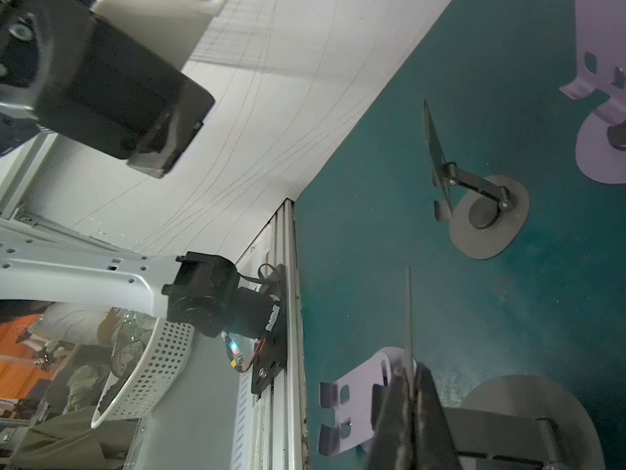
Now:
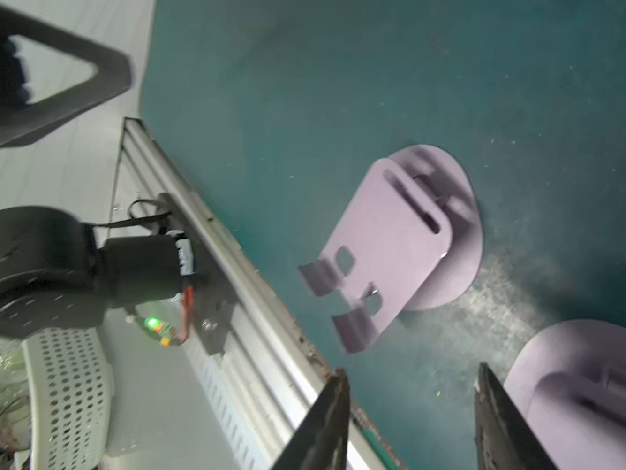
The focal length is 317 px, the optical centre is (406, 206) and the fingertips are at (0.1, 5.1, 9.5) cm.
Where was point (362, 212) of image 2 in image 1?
[364, 374]
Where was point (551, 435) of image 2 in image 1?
out of view
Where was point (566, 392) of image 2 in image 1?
out of view
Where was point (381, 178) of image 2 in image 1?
[379, 362]
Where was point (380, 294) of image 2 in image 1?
[351, 428]
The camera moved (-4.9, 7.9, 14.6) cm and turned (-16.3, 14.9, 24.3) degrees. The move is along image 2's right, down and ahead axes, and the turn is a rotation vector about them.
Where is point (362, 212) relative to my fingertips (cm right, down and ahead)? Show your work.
Match in image 1: (364, 374)
Lens distortion: small, but non-square pixels can throw off triangulation
Depth ~ 17.4 cm
Right of the camera = (x - centre x) * depth / focal length = (362 - 406) * 17.4 / 317 = -2.4 cm
Down from the camera = (y - centre y) * depth / focal length = (212 - 206) * 17.4 / 317 = 0.3 cm
From the fingertips = (right, down, depth) - fingertips = (-2.4, 0.3, 17.4) - (0.1, 5.1, 9.5) = (-2.5, -4.8, 7.9) cm
Is that point where the fingertips would close? no
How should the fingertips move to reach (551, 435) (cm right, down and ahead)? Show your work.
Match in image 1: out of view, so can't triangulate
Depth ~ 11.6 cm
Right of the camera ~ 5.3 cm
Down from the camera ~ 7.8 cm
From the fingertips = (right, down, depth) - fingertips = (5.3, 7.8, 11.6) - (0.1, 5.1, 9.5) = (5.2, 2.7, 2.1) cm
Is that point where the fingertips would close? no
